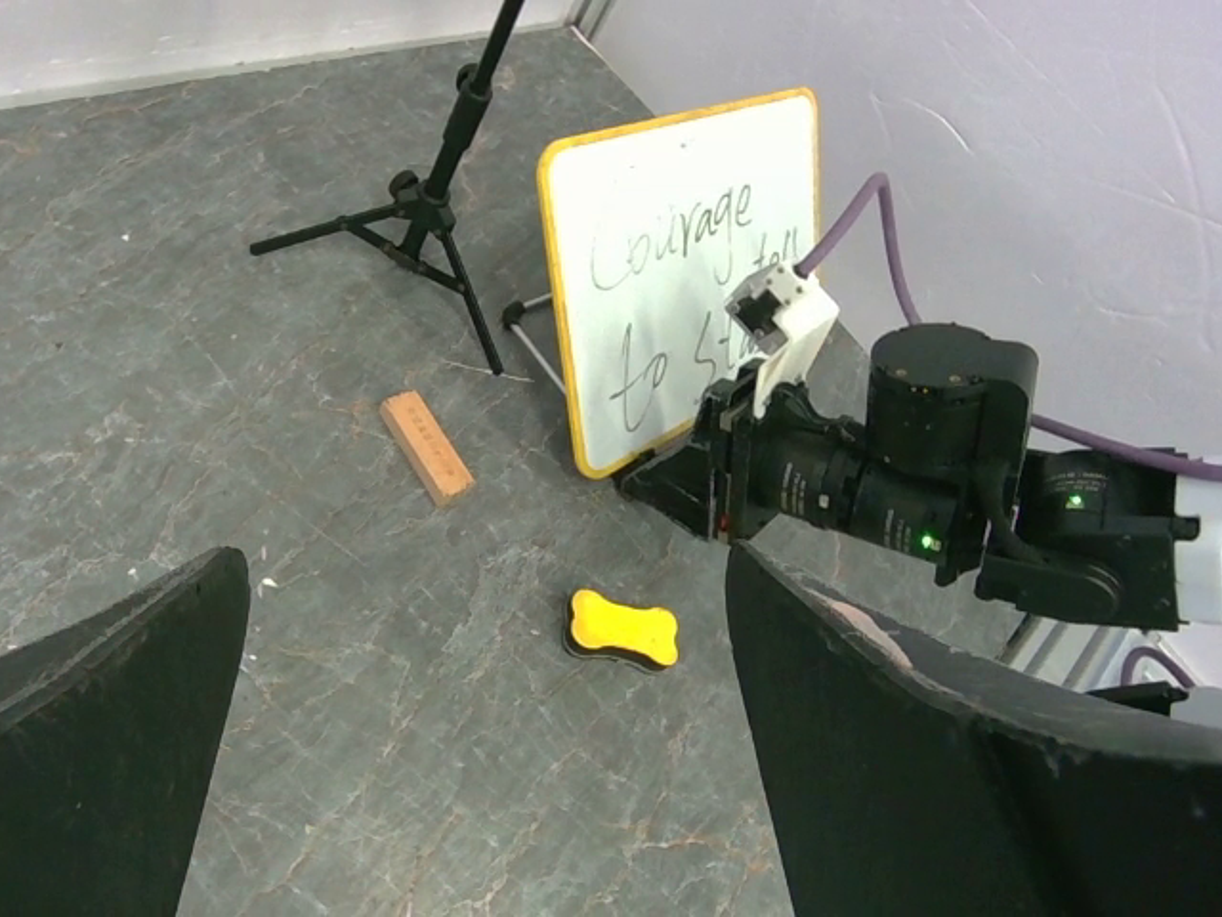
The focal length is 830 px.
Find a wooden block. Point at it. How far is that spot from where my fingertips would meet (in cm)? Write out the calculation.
Where the fingertips would meet: pixel (483, 564), depth ≈ 14.9 cm
Wooden block: pixel (405, 411), depth ≈ 52.4 cm
Forward = object depth - fingertip depth = 52.4 - 14.9 = 37.5 cm
Right of the fingertips ≈ -5.4 cm
Down from the fingertips ≈ -5.0 cm
Straight-line distance = √(forward² + right² + down²) = √(37.5² + (-5.4)² + (-5.0)²) = 38.2 cm
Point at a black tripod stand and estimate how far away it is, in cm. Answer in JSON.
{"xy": [417, 205], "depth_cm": 54.8}
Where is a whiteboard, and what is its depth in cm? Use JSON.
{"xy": [680, 191], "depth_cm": 52.9}
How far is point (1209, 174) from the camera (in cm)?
57.3
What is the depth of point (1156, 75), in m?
0.574
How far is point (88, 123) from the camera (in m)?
0.558
